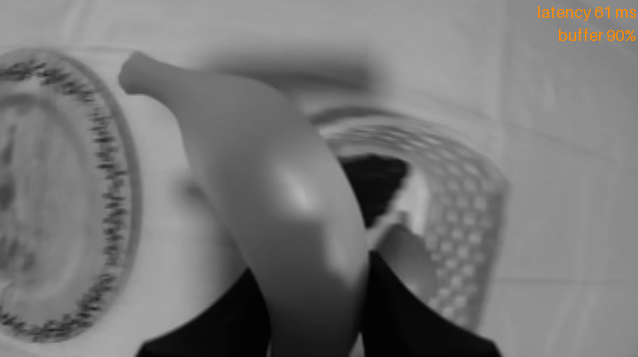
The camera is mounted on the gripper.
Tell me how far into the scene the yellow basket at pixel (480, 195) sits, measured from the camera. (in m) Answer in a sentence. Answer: The yellow basket at pixel (480, 195) has a depth from the camera of 0.297m.
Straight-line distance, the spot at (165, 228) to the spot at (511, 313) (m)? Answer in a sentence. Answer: The spot at (165, 228) and the spot at (511, 313) are 0.393m apart.
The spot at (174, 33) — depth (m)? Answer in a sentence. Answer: Along the camera's viewing axis, the spot at (174, 33) is 0.320m out.
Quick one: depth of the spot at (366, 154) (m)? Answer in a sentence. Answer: The depth at the spot at (366, 154) is 0.329m.
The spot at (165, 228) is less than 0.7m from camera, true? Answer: yes
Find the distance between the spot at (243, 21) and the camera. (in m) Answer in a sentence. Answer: The depth at the spot at (243, 21) is 0.328m.
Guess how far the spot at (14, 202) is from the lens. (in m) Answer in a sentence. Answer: The camera sees the spot at (14, 202) at a depth of 0.298m.
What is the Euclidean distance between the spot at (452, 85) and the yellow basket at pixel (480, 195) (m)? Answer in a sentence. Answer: The spot at (452, 85) and the yellow basket at pixel (480, 195) are 0.127m apart.
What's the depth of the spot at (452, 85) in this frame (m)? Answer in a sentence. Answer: From the viewpoint of this photo, the spot at (452, 85) is 0.361m away.
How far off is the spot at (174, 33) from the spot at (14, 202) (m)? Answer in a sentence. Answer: Measured point to point, the spot at (14, 202) and the spot at (174, 33) are 0.243m apart.
